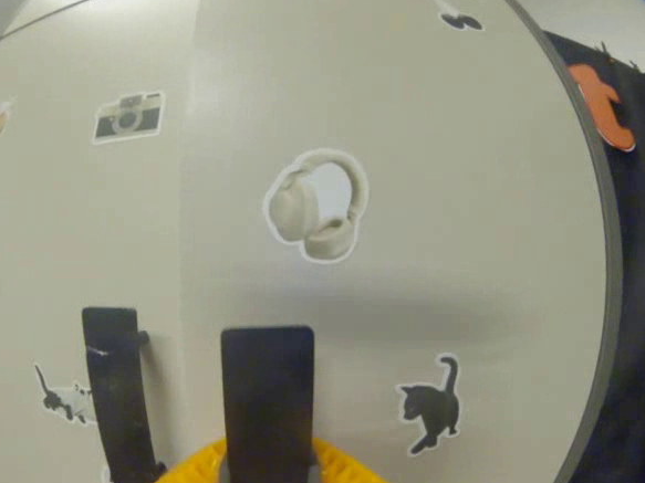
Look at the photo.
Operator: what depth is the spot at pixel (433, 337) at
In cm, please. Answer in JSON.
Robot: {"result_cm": 18.9}
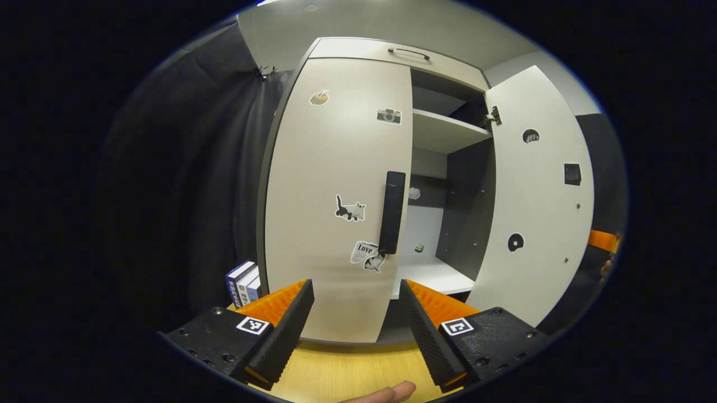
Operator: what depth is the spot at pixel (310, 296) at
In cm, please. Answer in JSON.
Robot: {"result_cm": 13.2}
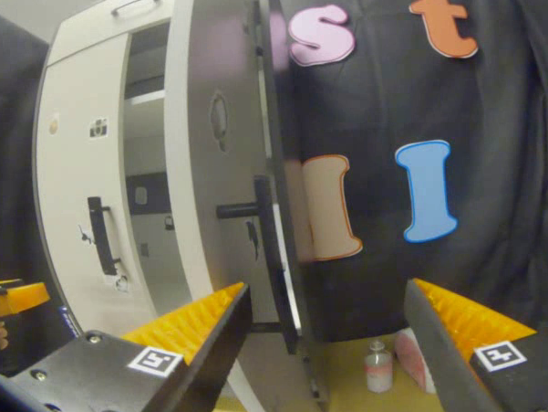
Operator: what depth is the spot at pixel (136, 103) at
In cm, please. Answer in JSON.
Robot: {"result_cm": 43.3}
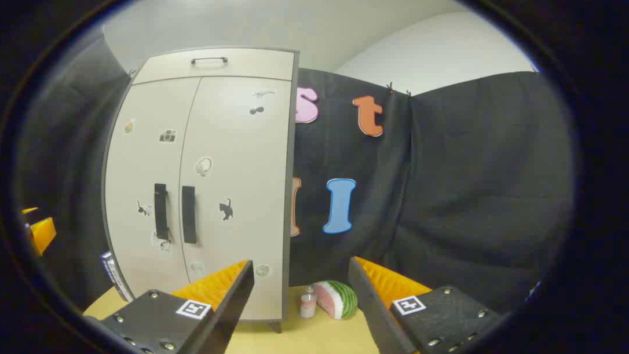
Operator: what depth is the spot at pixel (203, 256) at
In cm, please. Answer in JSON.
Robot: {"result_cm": 36.5}
